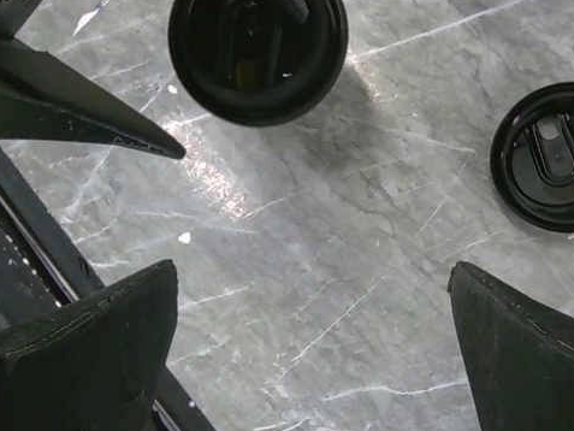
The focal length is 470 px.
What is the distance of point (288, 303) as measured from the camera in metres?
0.333

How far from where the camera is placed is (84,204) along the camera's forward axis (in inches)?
14.45

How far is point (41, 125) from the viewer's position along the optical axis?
0.163 m

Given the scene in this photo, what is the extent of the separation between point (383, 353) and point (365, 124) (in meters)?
0.156

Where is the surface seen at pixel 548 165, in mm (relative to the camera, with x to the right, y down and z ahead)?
(164, -31, 283)

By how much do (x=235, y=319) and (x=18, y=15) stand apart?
0.743 feet

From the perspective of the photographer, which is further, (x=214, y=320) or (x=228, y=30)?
(x=214, y=320)

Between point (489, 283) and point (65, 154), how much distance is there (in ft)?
1.114

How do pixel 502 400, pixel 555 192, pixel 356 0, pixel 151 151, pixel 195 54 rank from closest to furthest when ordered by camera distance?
pixel 502 400 < pixel 151 151 < pixel 195 54 < pixel 555 192 < pixel 356 0

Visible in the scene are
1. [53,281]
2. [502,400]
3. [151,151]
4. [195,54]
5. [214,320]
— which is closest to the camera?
[502,400]

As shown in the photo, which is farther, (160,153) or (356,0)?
(356,0)

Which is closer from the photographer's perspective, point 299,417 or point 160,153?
point 160,153

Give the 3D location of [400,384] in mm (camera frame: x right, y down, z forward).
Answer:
(77, 115, 316)

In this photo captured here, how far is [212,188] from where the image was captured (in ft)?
1.126

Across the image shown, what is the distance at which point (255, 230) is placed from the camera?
33.7cm

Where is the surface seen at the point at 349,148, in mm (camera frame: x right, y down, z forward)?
(43, -45, 320)

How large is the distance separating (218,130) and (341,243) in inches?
4.65

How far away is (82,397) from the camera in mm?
97

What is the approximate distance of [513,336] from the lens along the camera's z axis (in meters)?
0.095

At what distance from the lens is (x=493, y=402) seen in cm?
10.7

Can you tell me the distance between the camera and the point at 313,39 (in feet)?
0.796

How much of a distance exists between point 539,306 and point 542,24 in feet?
0.851

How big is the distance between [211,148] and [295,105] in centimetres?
10.6
